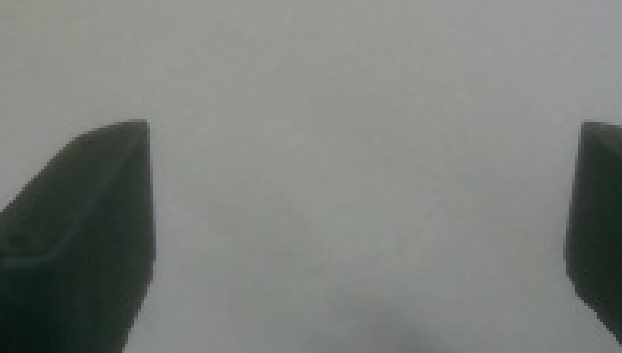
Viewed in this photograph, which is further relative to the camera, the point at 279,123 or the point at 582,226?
the point at 279,123

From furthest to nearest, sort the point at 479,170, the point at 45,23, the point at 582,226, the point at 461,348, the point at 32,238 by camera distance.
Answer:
the point at 45,23, the point at 479,170, the point at 461,348, the point at 582,226, the point at 32,238

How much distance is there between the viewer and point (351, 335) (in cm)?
13.9

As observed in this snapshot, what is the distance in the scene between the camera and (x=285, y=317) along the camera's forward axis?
0.141 metres

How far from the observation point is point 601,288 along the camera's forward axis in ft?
0.302

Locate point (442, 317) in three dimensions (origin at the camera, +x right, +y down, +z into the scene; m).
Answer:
(0.027, 0.028, 0.142)

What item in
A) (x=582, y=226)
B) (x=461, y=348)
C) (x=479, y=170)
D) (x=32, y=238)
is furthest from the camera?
(x=479, y=170)

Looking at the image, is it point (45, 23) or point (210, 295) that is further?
point (45, 23)

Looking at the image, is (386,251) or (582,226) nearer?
(582,226)

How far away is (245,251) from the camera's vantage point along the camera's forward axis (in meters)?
0.150

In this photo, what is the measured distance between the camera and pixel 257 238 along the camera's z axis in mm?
151

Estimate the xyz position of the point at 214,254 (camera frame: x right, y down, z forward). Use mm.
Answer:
(-21, 17, 149)

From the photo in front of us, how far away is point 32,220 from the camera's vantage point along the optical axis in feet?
0.236

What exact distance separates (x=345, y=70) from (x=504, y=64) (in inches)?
1.69

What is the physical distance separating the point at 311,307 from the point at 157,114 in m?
0.064

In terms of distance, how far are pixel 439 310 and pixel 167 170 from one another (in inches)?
2.73

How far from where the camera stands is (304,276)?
14.6cm

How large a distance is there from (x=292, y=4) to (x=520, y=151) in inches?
3.00

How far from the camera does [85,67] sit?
179mm

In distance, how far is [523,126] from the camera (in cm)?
16.9

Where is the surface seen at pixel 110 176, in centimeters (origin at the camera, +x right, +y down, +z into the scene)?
(-2.4, 0.0, 8.0)
